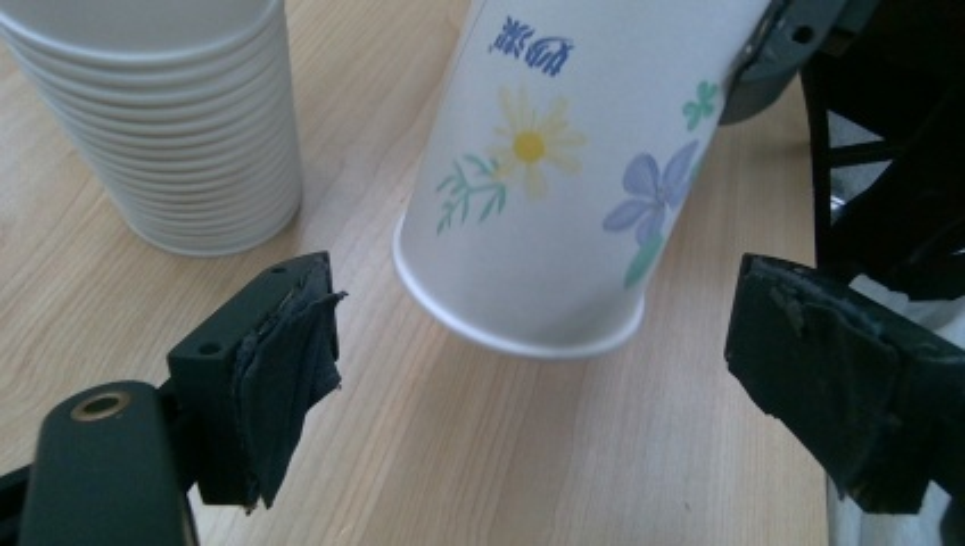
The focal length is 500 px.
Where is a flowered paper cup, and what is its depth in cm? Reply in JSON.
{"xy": [581, 108], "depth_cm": 8.3}
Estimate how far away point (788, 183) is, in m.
0.31
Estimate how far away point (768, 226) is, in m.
0.29
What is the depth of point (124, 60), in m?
0.12
